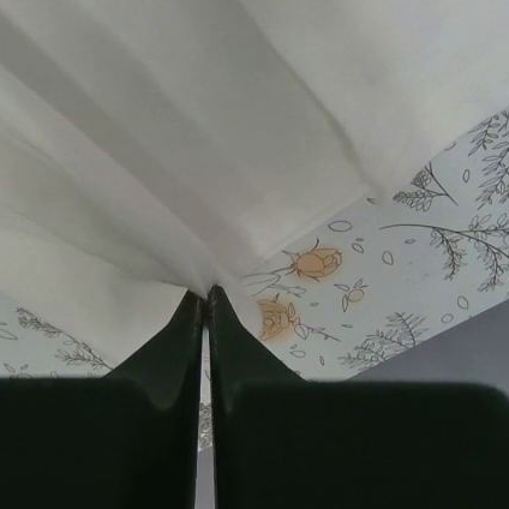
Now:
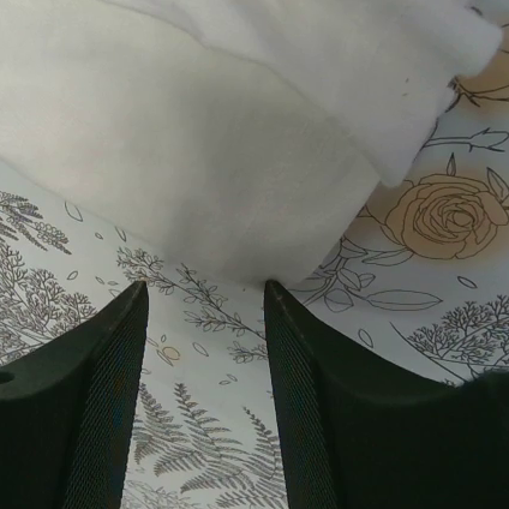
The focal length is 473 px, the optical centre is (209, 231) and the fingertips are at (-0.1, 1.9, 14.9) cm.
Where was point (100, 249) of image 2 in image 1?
[4, 298]
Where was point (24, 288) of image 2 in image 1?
out of view
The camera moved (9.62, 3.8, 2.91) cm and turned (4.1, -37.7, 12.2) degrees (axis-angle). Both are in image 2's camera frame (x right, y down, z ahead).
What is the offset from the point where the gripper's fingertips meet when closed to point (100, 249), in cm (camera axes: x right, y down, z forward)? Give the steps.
Match in image 1: (4, 298)
Lens distortion: small
Corrected for the turn = (4, 298) rotated by (-4.1, 37.7, -12.2) degrees = (349, 337)
Shift in x = 349 - 100 = 249 px
Pixels from centre = 349 - 209 = 140 px
Depth = (focal length · move right - pixels from centre · move ahead) / shift = (473 · 9.62 - 140 · 2.91) / 249 = (4550.26 - 407.4) / 249 = 4142.86 / 249 = 16.6 cm
Right of the camera = (x - centre x) · depth / focal length = (100 - 209) · 16.6 / 473 = -3.8 cm
Down from the camera = (y - centre y) · depth / focal length = (249 - 231) · 16.6 / 473 = 0.6 cm
From the fingertips = (right, down, depth) - fingertips = (-3.8, 0.6, 16.6) - (-0.1, 1.9, 14.9) = (-3.7, -1.3, 1.7) cm
Between the fingers? no
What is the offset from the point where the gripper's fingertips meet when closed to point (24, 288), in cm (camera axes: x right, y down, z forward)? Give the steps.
Match in image 1: out of view, so can't triangulate
Depth by eye ≈ 19.4 cm
Right of the camera = (x - centre x) · depth / focal length = (24 - 209) · 19.4 / 473 = -7.6 cm
Down from the camera = (y - centre y) · depth / focal length = (288 - 231) · 19.4 / 473 = 2.3 cm
From the fingertips = (right, down, depth) - fingertips = (-7.6, 2.3, 19.4) - (-0.1, 1.9, 14.9) = (-7.5, 0.4, 4.5) cm
Between the fingers? no
